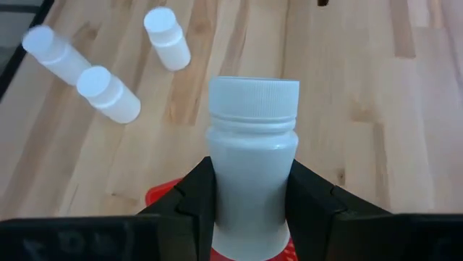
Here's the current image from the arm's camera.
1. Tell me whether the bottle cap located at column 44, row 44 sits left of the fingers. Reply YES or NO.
YES
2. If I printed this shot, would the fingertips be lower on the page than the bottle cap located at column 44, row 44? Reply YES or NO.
YES.
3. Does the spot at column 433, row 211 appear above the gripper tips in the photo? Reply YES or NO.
NO.
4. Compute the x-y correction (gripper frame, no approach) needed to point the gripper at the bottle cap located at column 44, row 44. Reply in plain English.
In the gripper's frame, pointing the fingers straight at the bottle cap located at column 44, row 44 calls for a shift of 21.7 centimeters to the left and 5.3 centimeters up.
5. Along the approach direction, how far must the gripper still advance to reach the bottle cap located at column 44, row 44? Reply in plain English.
To be level with the bottle cap located at column 44, row 44, the gripper must still advance 18.1 centimeters.
